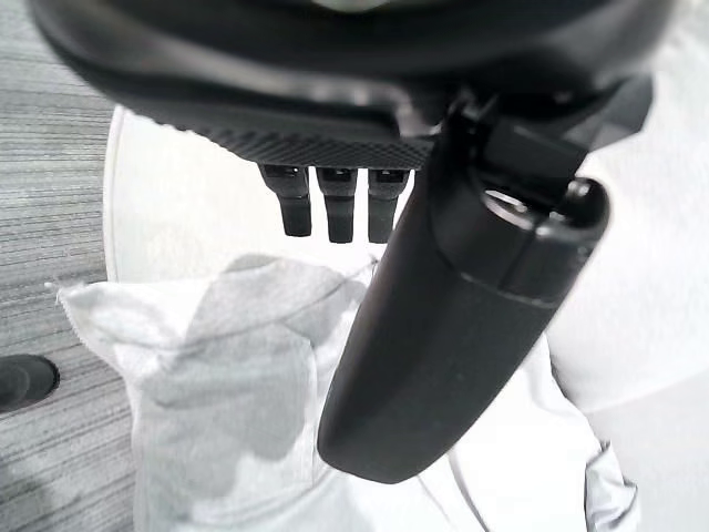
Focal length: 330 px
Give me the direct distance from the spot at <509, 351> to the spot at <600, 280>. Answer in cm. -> It comes to 32.6 cm.
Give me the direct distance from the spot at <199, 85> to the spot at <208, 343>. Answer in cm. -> It comes to 18.5 cm.
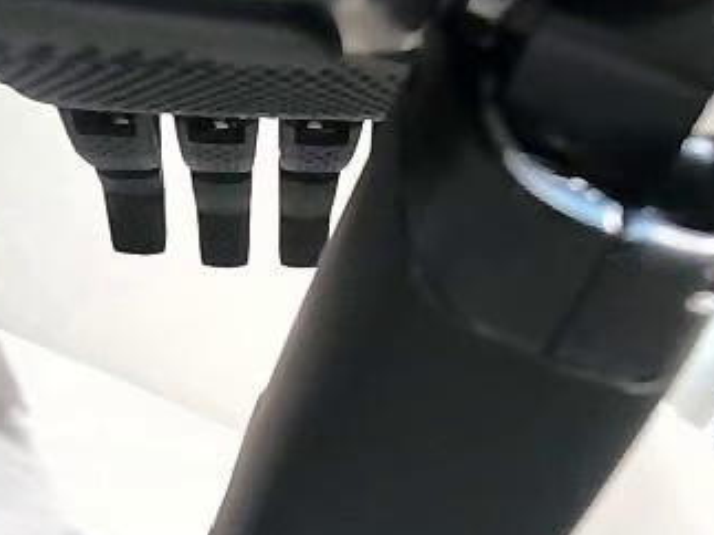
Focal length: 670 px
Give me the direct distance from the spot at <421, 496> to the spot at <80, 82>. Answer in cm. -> It comes to 5.8 cm.
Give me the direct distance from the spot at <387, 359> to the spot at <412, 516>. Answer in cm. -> It comes to 2.1 cm.
